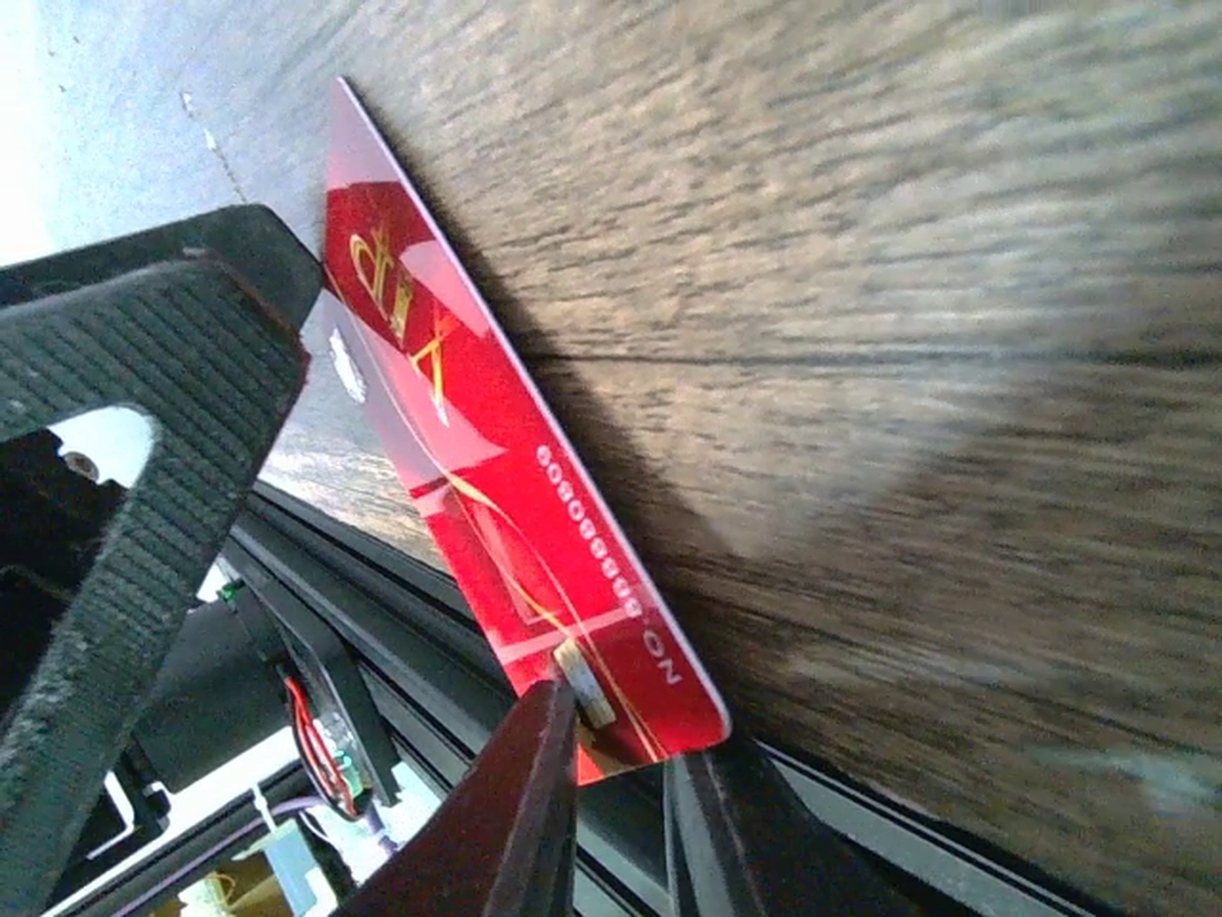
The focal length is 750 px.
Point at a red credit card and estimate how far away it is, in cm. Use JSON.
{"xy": [554, 581], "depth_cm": 9.1}
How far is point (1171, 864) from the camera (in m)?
0.05
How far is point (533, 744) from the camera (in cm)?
7.4
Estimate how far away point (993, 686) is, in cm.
5.2
